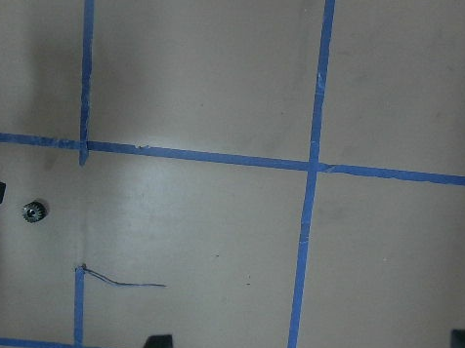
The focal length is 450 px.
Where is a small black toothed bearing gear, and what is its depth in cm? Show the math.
Location: (33, 212)
Endpoints: (24, 216), (45, 207)
Apparent span = sqrt((45 - 24)^2 + (216 - 207)^2) = 23 px
Actual span: about 2.4 cm
Distance = focal length * actual span / apparent span = 450 * 2.4 / 23 = 47.0 cm
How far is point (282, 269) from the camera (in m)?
0.507
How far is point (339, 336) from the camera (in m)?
0.519
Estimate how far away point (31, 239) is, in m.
0.508
